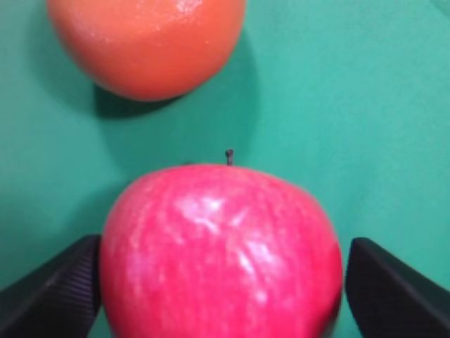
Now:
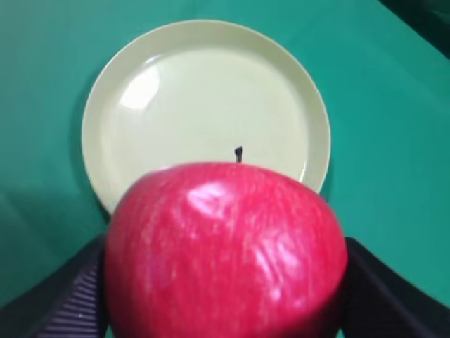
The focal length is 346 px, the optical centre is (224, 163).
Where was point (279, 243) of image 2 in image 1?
moved
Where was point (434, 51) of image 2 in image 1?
out of view
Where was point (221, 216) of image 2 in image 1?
moved
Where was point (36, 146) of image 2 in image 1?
out of view
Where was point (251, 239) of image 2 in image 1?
moved
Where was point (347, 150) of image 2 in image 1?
out of view
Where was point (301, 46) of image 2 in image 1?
out of view
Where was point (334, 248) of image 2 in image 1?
on the gripper
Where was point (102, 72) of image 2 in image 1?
out of view
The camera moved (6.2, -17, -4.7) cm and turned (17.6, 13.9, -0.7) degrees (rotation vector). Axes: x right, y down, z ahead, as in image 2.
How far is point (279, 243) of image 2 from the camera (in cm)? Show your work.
Match in image 1: it moved, so can't triangulate
Estimated depth ≈ 8.3 cm
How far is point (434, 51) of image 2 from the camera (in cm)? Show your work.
Match in image 1: out of view, so can't triangulate
Estimated depth ≈ 34.4 cm
